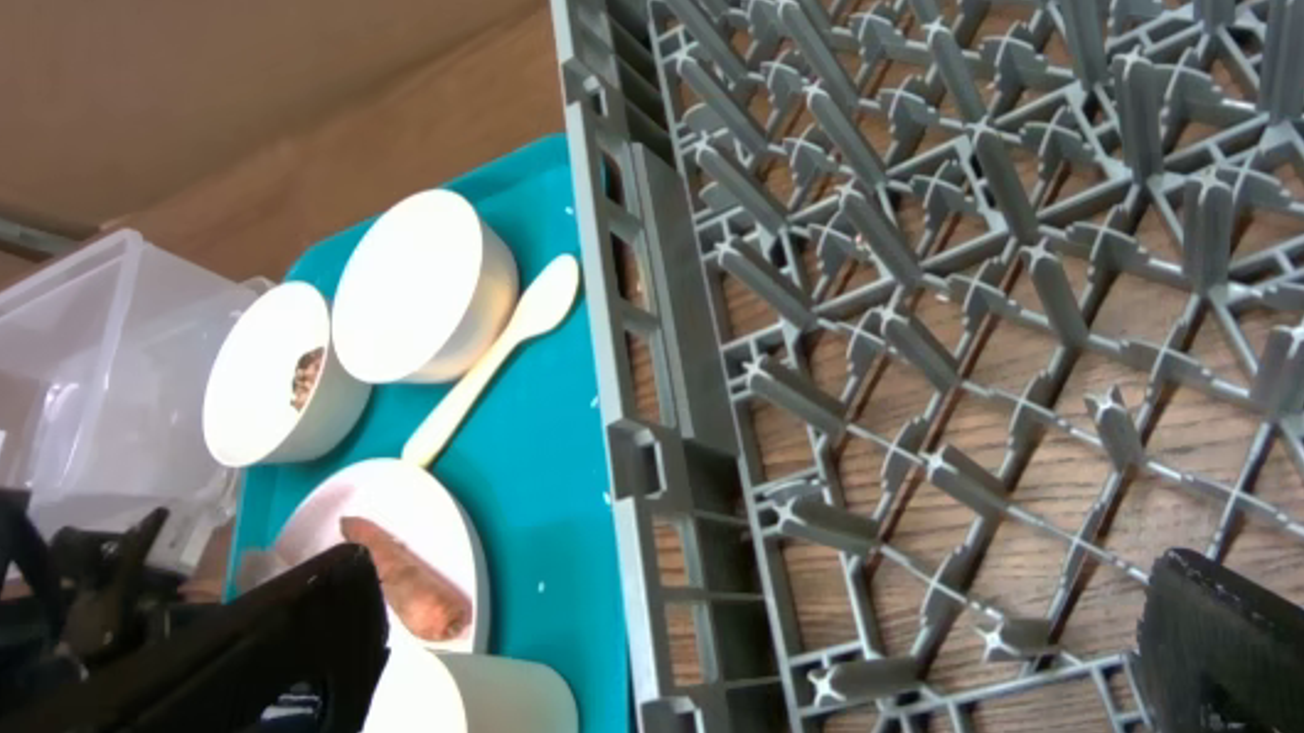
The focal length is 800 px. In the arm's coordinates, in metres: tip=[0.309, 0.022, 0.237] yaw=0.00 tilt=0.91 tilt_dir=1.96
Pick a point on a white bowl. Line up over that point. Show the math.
White bowl: pixel (426, 291)
Going straight down, the gripper lands at: (1012, 612)
Gap right in the image ≈ -0.317 m
Gap up in the image ≈ 0.172 m
Image right, in the arm's axes = (cos(yaw), sin(yaw)) = (cos(0.00), sin(0.00)) = (1.000, 0.000)
Image up, in the arm's axes = (-sin(yaw), cos(yaw)) = (0.000, 1.000)
Move = gap right × image right + gap up × image up = -0.317 × (1.000, 0.000) + 0.172 × (0.000, 1.000) = (-0.317, 0.172) m
New position = tip + move = (0.309, 0.022) + (-0.317, 0.172) = (-0.008, 0.194) m
Distance to move = √((-0.317)² + 0.172²) = 0.361 m
Lined up to begin with (within 0.02 m)? 0.361 ≥ 0.02, so no
